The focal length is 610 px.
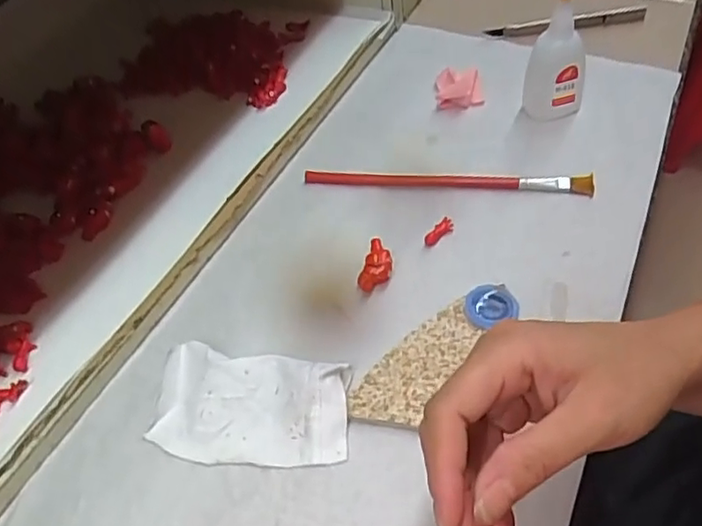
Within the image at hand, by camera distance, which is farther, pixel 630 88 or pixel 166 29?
pixel 166 29

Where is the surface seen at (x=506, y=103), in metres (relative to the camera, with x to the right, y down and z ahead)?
(0.120, -0.123, 0.464)

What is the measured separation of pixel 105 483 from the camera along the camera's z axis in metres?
0.310

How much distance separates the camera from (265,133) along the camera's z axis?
0.489 meters

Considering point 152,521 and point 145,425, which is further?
point 145,425

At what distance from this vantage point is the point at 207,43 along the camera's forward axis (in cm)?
50.4

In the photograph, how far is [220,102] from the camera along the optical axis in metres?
0.486

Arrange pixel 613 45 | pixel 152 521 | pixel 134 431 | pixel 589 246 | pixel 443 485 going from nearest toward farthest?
pixel 443 485 < pixel 152 521 < pixel 134 431 < pixel 589 246 < pixel 613 45

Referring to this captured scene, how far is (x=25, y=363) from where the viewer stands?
13.28 inches

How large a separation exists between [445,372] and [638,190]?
0.614 feet

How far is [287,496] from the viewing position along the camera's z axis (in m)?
0.295

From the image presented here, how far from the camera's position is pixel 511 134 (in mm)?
452

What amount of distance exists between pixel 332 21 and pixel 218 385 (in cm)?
36.1

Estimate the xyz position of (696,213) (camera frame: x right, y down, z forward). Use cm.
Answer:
(73.2, -10.5, 125.6)

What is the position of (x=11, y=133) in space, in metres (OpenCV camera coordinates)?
(-0.251, -0.096, 0.460)

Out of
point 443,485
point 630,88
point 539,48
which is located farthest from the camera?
point 630,88

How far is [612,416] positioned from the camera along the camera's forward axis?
0.686ft

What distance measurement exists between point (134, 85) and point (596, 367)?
45.5 centimetres

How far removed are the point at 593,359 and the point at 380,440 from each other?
130mm

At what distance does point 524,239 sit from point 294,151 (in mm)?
180

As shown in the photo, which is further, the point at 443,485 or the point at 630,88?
the point at 630,88

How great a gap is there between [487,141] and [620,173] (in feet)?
0.318

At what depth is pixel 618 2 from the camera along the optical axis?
0.512m
